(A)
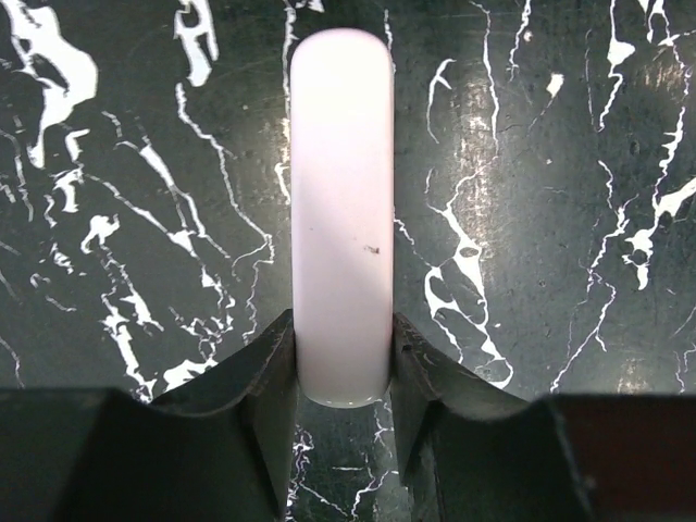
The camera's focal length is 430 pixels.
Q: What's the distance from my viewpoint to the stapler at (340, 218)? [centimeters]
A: Roughly 11.4 cm
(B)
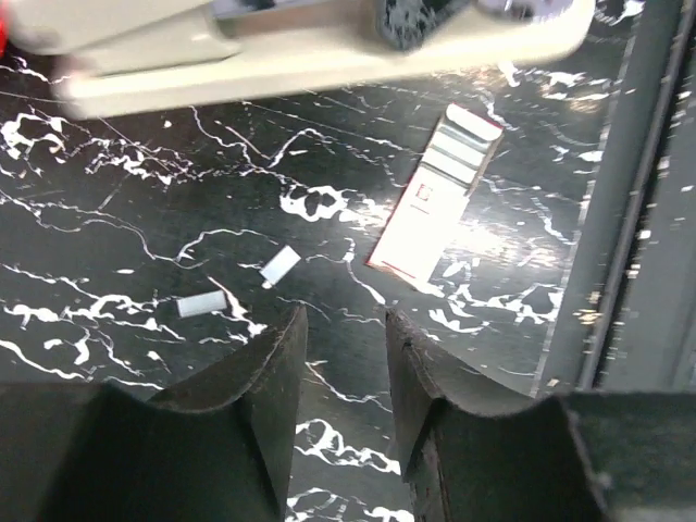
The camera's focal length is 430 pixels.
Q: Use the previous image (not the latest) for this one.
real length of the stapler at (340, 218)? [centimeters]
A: Roughly 10.4 cm
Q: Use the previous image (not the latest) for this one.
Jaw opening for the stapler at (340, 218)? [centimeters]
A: Roughly 2.8 cm
